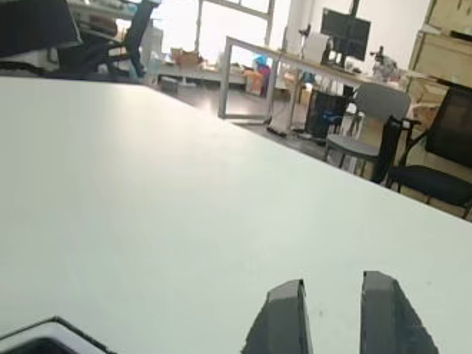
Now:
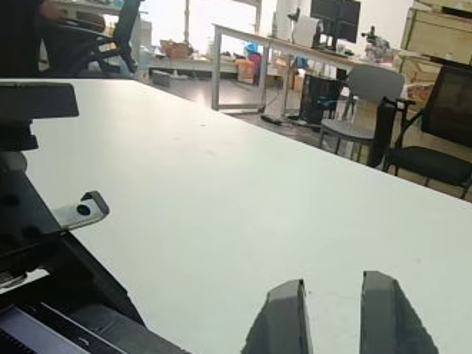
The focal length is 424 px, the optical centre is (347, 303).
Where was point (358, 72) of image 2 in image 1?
[365, 90]
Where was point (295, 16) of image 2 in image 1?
[306, 32]
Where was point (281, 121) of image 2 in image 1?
[286, 133]
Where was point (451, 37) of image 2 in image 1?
[458, 61]
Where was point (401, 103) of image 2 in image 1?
[406, 123]
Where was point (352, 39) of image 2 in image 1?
[361, 57]
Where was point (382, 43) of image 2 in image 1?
[390, 63]
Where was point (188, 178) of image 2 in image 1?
[192, 186]
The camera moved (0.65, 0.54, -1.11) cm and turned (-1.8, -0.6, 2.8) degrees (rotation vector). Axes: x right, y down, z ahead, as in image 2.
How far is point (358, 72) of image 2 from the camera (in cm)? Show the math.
Same point in image 1: (365, 90)
Lens distortion: small
Corrected for the turn = (365, 90) rotated by (1.8, 0.6, -2.8) degrees = (359, 72)
Disparity in x = 359 - 358 = 1 px, too small to triangulate
Depth ≈ 241.3 cm
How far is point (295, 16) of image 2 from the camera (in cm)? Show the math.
Same point in image 1: (306, 32)
Lens distortion: small
Corrected for the turn = (306, 32) rotated by (1.8, 0.6, -2.8) degrees = (296, 15)
Disparity in x = 296 - 295 = 1 px, too small to triangulate
Depth ≈ 312.6 cm
